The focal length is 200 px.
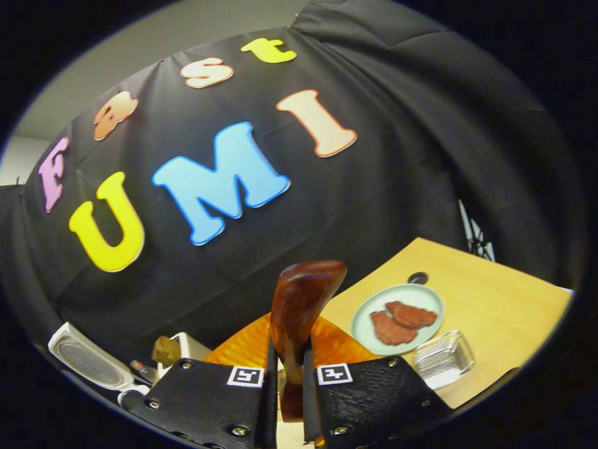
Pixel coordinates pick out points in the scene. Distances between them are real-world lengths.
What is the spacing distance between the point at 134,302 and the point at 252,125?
768 millimetres

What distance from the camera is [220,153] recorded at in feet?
1.726

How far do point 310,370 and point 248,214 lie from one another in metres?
0.518

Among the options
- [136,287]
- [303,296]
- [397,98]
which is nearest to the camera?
[303,296]

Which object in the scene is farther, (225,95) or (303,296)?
(225,95)

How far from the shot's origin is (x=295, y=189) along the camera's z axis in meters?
0.578

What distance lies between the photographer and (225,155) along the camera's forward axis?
52.9 centimetres

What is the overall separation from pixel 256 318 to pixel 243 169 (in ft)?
1.713

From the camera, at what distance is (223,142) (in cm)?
52.6

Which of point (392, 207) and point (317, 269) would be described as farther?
point (392, 207)

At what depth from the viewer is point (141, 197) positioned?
46.4 centimetres

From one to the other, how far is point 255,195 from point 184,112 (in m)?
0.425

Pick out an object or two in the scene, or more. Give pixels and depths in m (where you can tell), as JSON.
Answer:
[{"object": "round plate", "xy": [422, 298], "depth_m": 0.336}, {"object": "clear little tray", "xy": [443, 360]}, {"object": "desk", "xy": [504, 299]}]

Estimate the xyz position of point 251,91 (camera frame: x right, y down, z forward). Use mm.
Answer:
(-155, -531, 543)

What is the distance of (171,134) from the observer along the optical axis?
482 mm

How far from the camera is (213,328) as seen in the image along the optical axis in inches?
20.83

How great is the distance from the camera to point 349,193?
606 millimetres

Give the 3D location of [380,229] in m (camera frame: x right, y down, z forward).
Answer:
(0.273, 0.017, 0.628)
